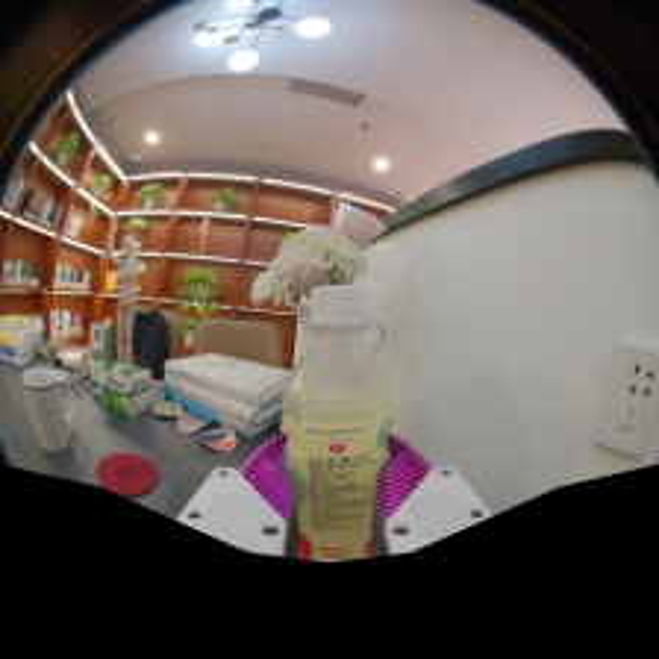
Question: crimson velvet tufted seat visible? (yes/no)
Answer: no

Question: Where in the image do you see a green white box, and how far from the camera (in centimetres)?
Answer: (125, 386), 29 cm

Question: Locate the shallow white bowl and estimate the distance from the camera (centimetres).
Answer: no shallow white bowl visible

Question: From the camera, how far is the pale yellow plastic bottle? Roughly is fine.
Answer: 10 cm

